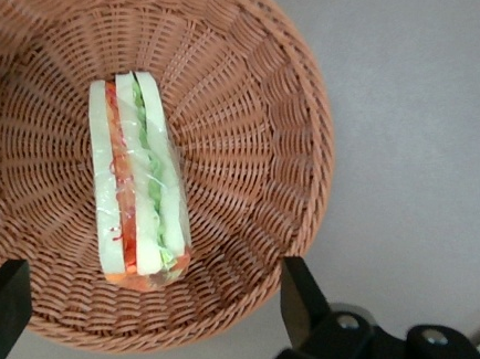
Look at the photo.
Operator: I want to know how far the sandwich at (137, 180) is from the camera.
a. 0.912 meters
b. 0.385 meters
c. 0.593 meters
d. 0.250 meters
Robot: d.
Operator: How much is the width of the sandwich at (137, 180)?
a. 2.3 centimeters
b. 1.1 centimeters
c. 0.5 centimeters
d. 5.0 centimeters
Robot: d.
